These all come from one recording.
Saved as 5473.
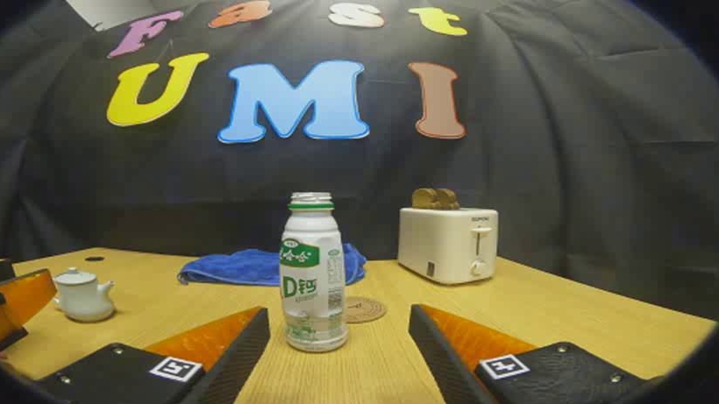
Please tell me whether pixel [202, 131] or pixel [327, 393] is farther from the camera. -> pixel [202, 131]
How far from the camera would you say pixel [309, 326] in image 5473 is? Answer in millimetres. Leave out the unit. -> 228
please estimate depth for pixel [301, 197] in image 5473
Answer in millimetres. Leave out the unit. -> 241
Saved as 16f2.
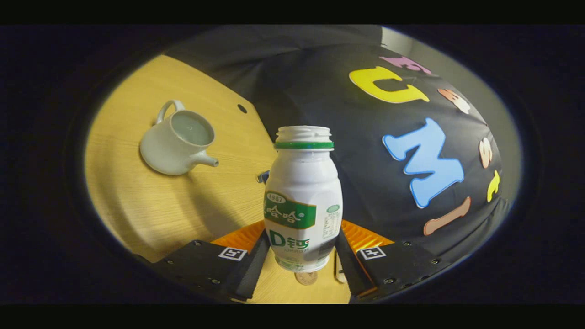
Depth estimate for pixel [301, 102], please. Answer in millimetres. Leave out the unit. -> 492
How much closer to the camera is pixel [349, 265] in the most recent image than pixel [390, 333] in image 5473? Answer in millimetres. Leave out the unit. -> 202
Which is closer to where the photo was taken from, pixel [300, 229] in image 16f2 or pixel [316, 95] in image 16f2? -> pixel [300, 229] in image 16f2
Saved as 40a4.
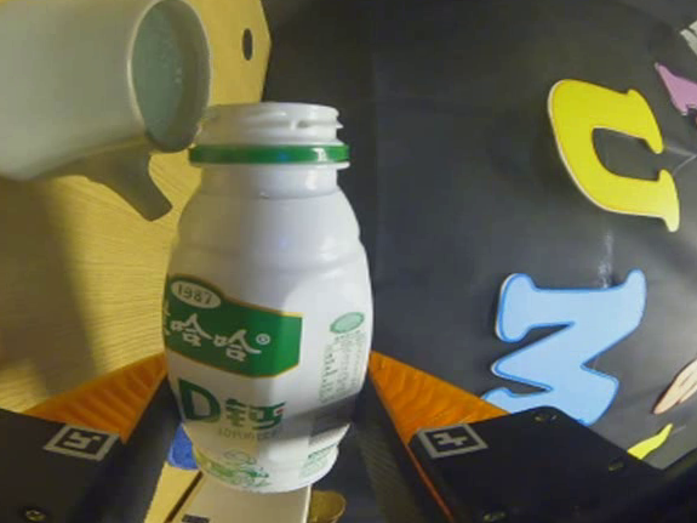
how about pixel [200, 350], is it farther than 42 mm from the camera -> Yes
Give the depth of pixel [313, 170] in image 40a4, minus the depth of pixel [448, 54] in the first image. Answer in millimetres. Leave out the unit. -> -583
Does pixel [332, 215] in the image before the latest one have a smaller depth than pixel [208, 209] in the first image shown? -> Yes
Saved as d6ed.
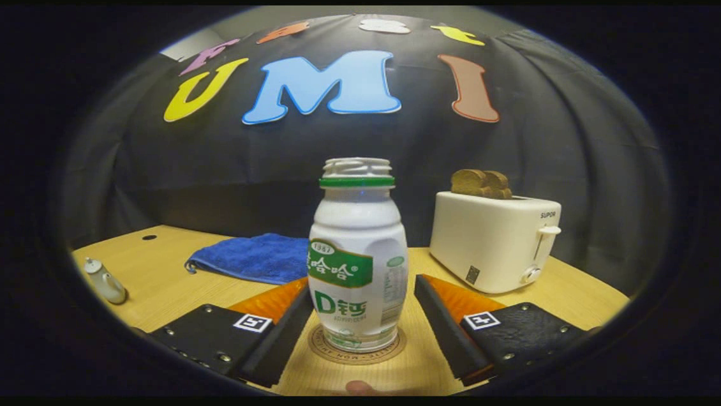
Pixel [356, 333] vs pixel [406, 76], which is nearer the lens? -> pixel [356, 333]
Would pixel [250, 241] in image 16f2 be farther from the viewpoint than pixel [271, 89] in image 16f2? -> No
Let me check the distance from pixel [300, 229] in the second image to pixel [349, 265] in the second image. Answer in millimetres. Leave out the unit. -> 51
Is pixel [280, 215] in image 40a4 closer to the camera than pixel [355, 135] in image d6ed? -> Yes
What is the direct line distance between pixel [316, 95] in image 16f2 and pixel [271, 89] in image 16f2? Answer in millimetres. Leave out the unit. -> 196
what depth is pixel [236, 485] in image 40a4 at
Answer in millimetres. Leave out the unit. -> 112
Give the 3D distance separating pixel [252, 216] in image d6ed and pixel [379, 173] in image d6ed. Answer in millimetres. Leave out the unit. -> 448
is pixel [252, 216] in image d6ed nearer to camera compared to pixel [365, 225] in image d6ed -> No
